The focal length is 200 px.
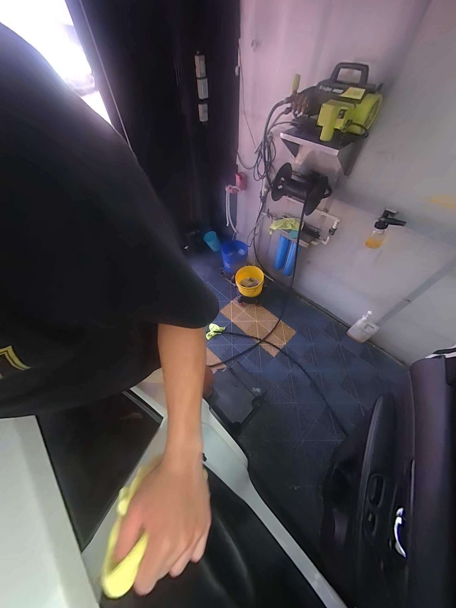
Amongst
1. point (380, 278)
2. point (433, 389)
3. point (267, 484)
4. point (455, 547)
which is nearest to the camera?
point (455, 547)

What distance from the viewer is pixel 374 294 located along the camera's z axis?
179.5cm

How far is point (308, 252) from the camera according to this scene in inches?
80.88

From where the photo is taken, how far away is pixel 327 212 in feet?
5.403

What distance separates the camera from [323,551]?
3.443 feet

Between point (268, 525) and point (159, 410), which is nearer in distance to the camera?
point (159, 410)

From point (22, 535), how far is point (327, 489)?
1.289 m

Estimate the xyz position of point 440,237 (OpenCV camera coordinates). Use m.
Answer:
(1.308, -0.408, 1.251)

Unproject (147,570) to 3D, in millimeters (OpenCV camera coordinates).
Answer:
(-87, 290, 221)

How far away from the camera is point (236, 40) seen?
1494 mm

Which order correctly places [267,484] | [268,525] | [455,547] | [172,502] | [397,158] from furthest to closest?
[267,484] → [397,158] → [268,525] → [455,547] → [172,502]

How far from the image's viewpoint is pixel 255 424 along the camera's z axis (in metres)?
1.743

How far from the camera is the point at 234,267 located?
2396mm

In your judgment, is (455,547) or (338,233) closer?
(455,547)

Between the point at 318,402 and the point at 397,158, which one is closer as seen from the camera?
the point at 397,158

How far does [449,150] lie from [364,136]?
0.479 metres

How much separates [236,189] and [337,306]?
1610 millimetres

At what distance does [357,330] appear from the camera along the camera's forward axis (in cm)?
200.9

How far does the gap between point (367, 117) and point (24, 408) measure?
5.635 ft

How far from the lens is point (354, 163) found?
1302 mm

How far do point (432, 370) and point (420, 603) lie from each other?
67.4cm

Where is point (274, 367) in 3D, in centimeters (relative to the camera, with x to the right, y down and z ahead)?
(46.3, 62.4, 200.9)

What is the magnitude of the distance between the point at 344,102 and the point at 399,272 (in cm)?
120.1
